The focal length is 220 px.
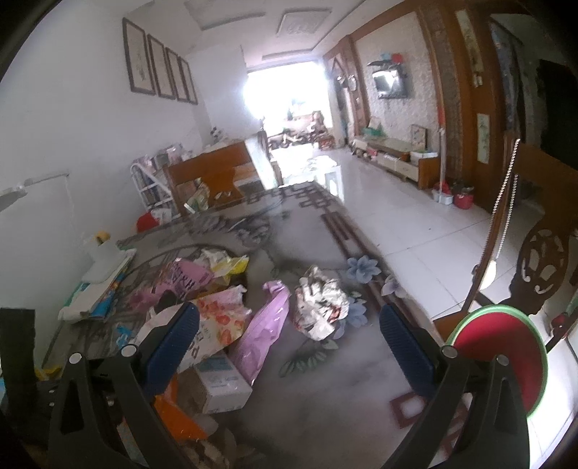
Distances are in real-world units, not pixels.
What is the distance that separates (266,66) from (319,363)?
18.017 ft

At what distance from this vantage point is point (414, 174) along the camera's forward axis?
2.178m

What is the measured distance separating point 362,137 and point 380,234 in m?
2.541

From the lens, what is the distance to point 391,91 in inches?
93.59

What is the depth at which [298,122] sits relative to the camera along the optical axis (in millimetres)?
4635

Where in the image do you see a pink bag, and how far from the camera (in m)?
[263, 335], 0.238 m

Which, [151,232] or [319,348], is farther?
[151,232]

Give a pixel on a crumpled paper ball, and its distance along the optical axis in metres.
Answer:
(320, 307), 0.243 metres

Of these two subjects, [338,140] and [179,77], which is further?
[338,140]

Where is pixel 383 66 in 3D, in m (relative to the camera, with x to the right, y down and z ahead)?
(1.346, -2.541, 2.212)

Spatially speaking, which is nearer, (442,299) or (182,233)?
(182,233)

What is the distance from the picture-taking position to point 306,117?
15.125 ft

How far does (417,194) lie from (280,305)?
2.383 metres

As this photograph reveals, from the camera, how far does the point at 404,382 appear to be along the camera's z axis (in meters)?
0.177

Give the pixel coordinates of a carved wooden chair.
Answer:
(542, 260)

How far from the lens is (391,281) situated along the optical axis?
0.987 feet

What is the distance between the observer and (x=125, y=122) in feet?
2.915

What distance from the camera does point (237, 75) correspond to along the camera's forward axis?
2706 millimetres

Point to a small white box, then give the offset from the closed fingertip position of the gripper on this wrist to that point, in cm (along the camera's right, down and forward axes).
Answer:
(220, 386), offset (-6.7, 10.1, 4.3)

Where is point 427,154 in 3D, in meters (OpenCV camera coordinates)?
(1.541, -0.988, 1.992)

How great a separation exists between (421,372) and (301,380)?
0.622 ft
